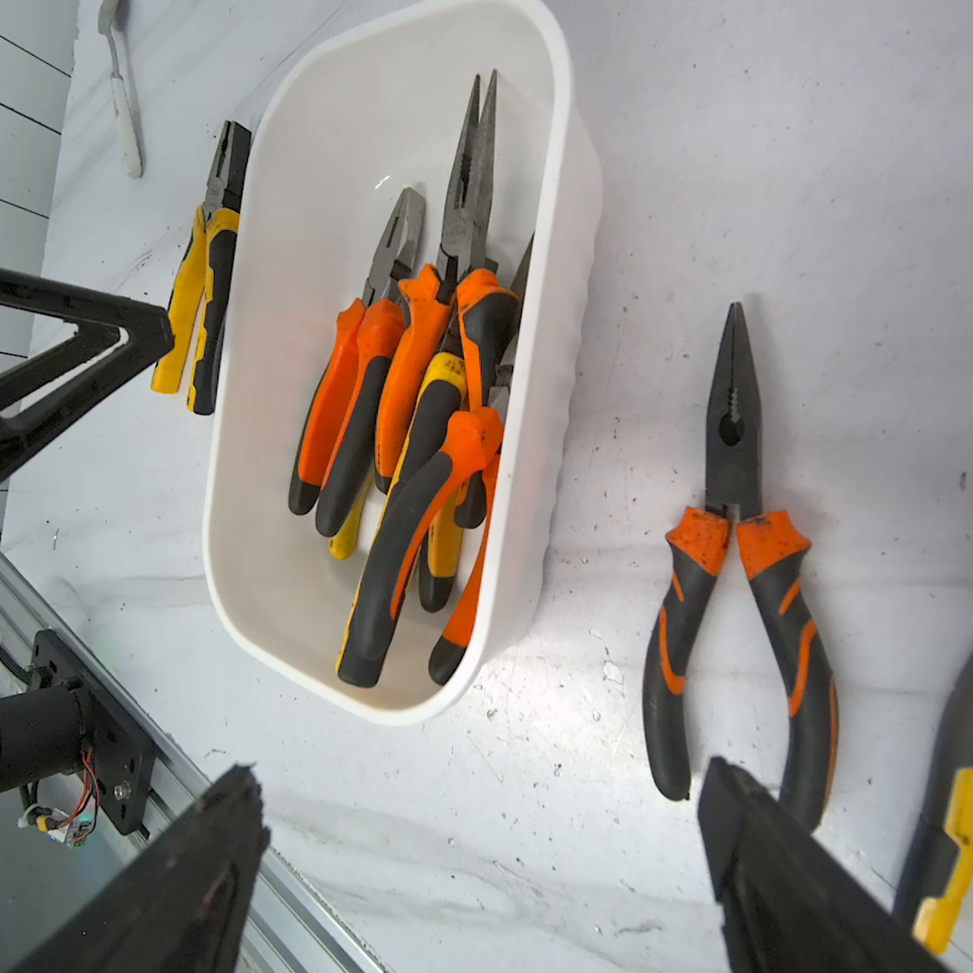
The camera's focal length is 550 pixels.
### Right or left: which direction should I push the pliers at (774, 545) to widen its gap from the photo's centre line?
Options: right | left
right

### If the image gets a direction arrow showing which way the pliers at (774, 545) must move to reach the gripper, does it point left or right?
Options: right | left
left

